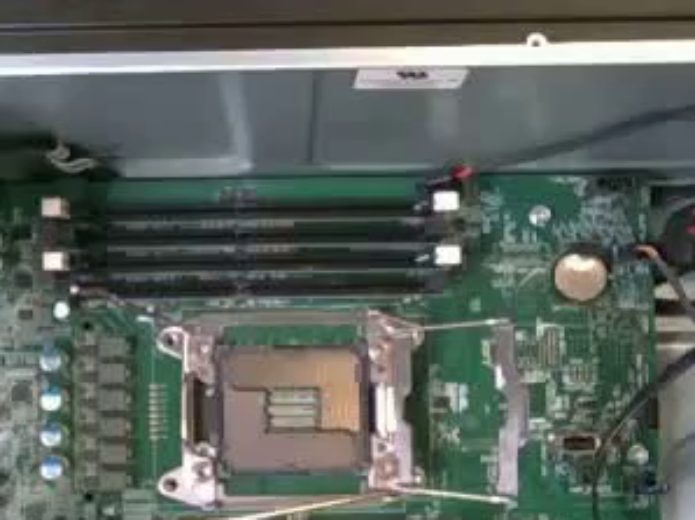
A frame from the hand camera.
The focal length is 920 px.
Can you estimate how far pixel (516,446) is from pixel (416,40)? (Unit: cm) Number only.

19.2

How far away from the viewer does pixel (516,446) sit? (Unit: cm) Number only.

36.0

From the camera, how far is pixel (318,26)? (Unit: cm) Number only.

22.4

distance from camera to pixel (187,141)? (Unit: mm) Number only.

325

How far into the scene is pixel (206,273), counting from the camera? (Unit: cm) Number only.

36.2

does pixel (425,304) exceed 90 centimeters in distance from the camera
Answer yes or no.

no

